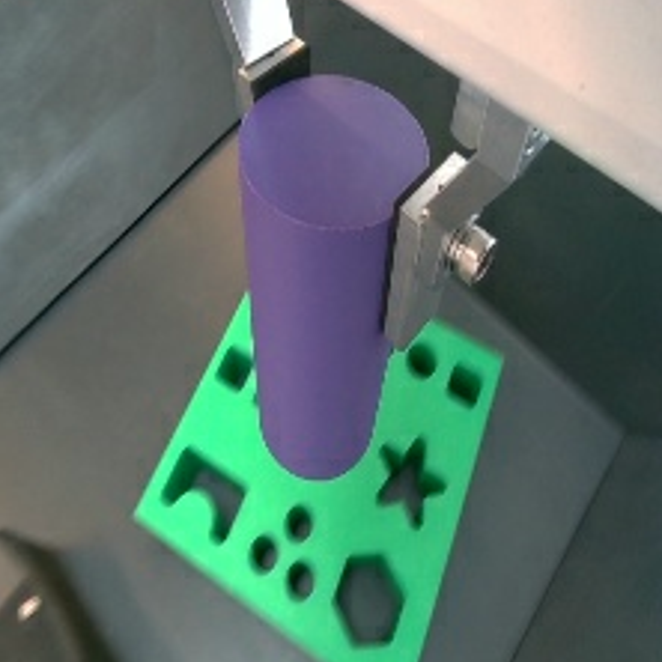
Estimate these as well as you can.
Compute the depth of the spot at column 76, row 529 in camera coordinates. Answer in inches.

16.1 in

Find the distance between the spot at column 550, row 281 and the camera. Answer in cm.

42.3 cm

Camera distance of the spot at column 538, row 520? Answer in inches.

16.0 in

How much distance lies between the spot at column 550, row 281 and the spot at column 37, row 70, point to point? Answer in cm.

53.0 cm

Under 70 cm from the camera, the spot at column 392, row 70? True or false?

true

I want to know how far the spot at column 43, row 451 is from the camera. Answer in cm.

43.4 cm

